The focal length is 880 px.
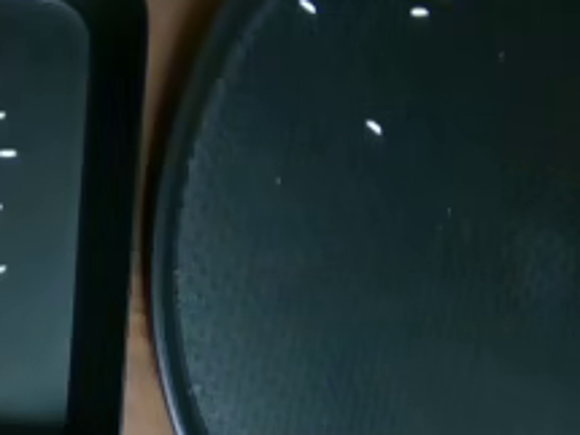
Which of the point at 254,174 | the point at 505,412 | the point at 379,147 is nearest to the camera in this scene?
the point at 254,174

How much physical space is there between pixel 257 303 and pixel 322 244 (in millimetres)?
36

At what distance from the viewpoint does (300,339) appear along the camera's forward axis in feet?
1.17

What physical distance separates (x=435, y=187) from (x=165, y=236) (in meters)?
0.12

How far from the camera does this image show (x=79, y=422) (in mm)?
312

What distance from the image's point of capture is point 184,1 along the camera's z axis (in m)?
0.34

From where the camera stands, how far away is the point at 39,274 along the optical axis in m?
0.31

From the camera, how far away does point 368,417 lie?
0.37 metres

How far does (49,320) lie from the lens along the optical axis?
31.2 cm

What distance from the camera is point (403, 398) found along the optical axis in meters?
0.38

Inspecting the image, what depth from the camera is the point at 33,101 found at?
1.015 ft

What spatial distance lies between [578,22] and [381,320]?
0.492 ft

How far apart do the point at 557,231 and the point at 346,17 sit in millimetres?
130

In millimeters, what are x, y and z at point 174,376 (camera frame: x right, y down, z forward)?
(-43, 59, 323)

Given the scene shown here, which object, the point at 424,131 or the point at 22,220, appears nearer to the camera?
the point at 22,220

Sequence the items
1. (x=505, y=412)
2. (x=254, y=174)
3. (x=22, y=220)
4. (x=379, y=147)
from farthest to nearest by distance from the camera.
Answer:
(x=505, y=412)
(x=379, y=147)
(x=254, y=174)
(x=22, y=220)

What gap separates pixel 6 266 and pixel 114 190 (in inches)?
1.88

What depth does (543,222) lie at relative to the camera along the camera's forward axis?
1.331 ft

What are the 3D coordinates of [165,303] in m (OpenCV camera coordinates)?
(-0.046, 0.032, 0.325)

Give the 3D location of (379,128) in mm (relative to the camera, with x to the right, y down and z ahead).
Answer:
(32, -34, 371)

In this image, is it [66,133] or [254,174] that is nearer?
[66,133]

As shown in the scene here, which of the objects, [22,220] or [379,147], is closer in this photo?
[22,220]

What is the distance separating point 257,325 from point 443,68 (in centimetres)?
12.8
